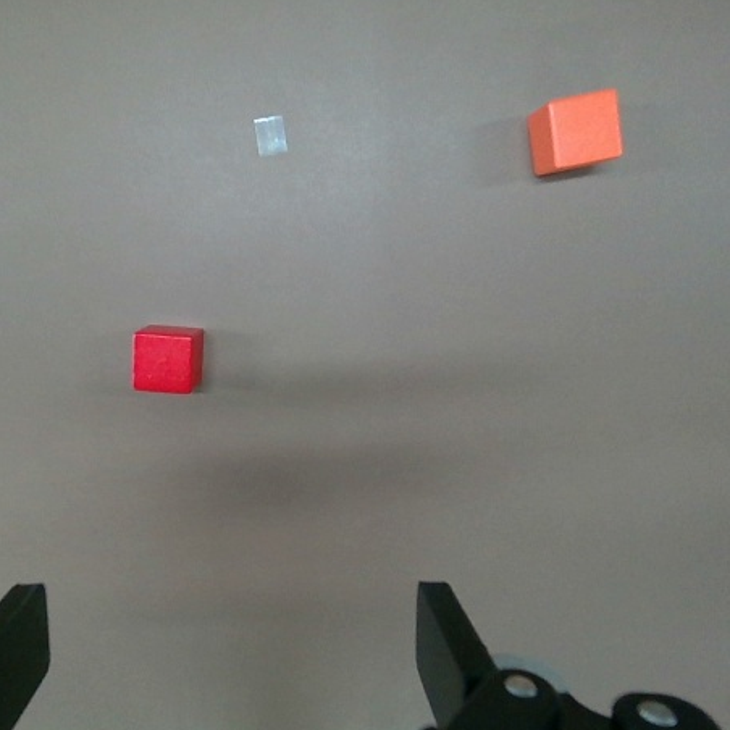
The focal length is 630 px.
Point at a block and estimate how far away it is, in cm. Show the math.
Location: (575, 131)
Edges: (568, 96), (582, 166)
Span in the image = √((582 − 568)² + (166 − 96)²) = 71 px
True span ≈ 5.3 cm
Depth = focal length × true span ÷ span in the image = 630 × 5.3 ÷ 71 = 47.0 cm
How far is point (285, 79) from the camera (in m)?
0.51
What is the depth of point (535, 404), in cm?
54.5
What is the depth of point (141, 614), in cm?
60.4
